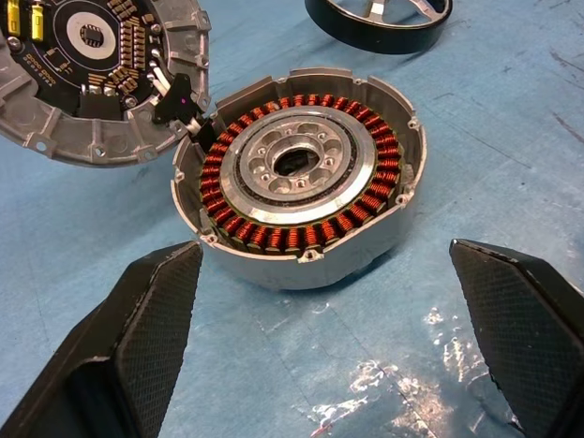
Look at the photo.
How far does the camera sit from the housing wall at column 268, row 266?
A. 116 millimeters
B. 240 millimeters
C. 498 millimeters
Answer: A. 116 millimeters
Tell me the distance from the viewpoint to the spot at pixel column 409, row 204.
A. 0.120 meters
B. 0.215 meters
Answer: A. 0.120 meters
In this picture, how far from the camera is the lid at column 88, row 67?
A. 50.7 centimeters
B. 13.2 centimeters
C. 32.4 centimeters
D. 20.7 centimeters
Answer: B. 13.2 centimeters
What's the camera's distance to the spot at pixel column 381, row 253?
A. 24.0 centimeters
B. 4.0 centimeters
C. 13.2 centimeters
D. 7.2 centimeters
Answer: C. 13.2 centimeters
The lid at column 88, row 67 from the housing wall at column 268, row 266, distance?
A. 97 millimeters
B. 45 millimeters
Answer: A. 97 millimeters
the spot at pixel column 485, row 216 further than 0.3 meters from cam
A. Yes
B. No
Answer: B. No
